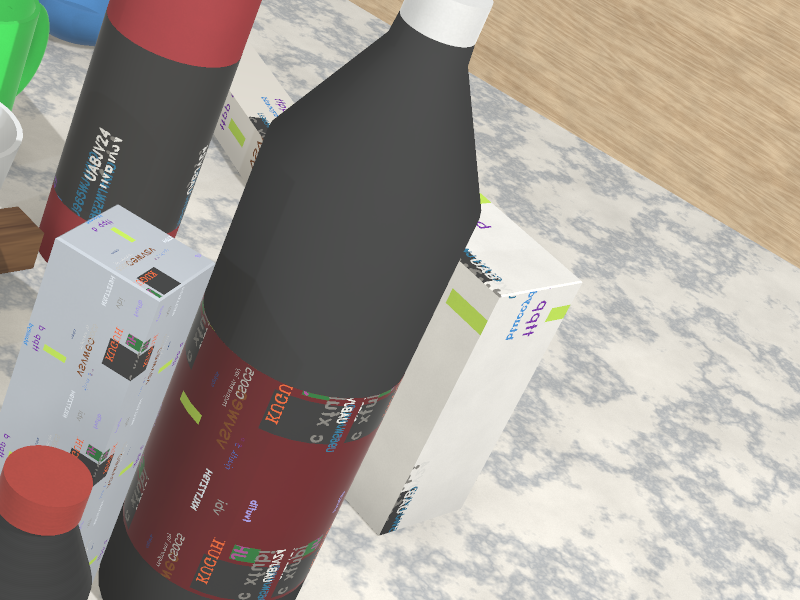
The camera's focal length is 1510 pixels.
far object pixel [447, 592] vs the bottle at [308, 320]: pixel [447, 592]
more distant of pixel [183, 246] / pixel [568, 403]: pixel [568, 403]
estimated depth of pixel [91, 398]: 21.4 in
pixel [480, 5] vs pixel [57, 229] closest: pixel [480, 5]
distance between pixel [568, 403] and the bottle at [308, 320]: 16.6 in
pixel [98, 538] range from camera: 23.8 in
